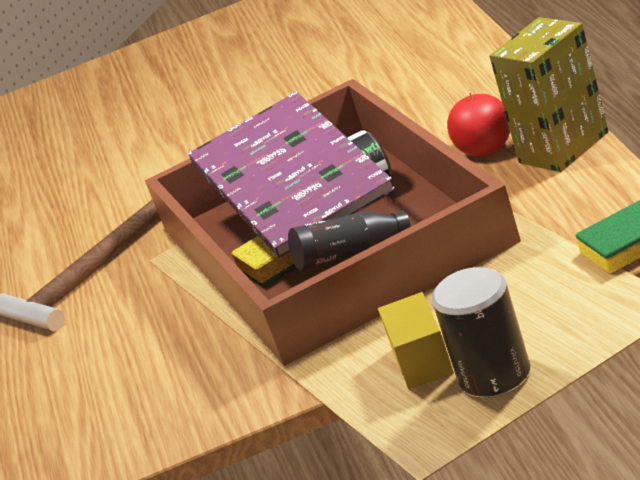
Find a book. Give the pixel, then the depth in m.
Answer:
(289, 170), 1.961 m

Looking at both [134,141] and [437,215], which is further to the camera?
[134,141]

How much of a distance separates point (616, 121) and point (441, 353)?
231.7cm

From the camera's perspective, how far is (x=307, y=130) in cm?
200.7

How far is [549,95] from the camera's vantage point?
191.1 centimetres

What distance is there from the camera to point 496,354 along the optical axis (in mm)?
1605

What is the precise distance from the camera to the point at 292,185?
76.35 inches

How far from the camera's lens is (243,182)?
196.6 centimetres

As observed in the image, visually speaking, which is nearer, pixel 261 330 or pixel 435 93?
pixel 261 330

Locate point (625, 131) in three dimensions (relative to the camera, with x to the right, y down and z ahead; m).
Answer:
(0.700, -0.249, 3.835)

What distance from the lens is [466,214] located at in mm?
1809

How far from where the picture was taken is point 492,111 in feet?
6.561

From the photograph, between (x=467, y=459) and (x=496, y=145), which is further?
(x=467, y=459)

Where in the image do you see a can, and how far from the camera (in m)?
(481, 332), 1.589 m

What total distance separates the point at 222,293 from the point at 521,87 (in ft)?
1.371

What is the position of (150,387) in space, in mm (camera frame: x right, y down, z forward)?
(-186, 162, 1835)

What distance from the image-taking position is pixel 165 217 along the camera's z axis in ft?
6.795

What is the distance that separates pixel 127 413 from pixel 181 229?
28.0 centimetres

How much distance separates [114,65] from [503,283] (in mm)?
1189
